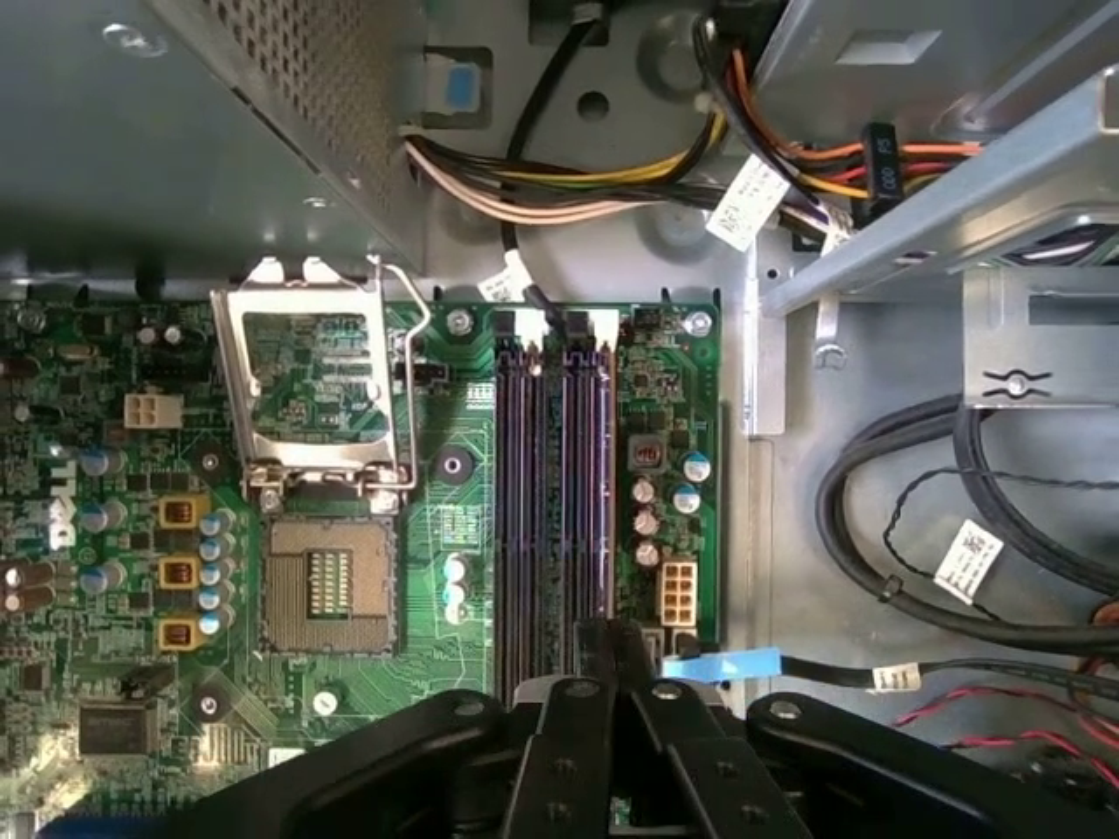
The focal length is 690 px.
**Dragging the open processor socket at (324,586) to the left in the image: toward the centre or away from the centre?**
Away from the centre.

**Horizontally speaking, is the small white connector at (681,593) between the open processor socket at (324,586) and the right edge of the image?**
Yes.

